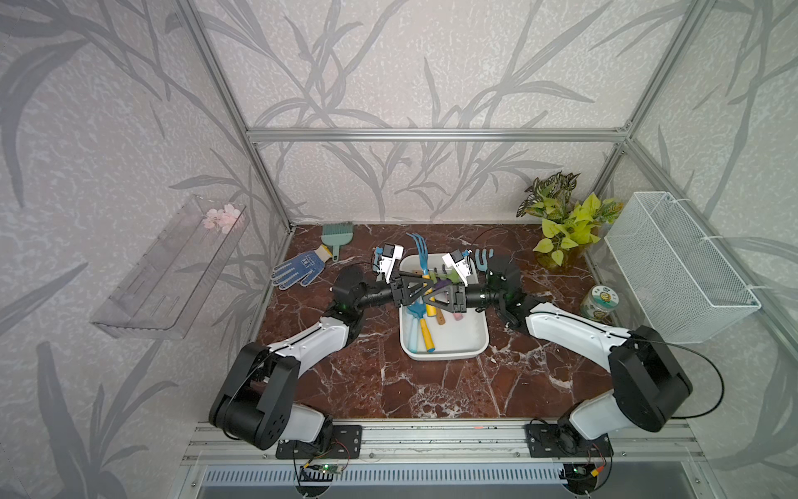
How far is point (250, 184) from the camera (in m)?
1.021
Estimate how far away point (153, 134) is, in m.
0.653
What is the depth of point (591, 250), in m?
1.190
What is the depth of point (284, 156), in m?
1.035
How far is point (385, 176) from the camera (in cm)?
110.4
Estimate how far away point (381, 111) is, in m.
0.928
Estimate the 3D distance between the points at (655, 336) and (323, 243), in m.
1.020
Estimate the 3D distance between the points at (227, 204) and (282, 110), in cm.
34.8
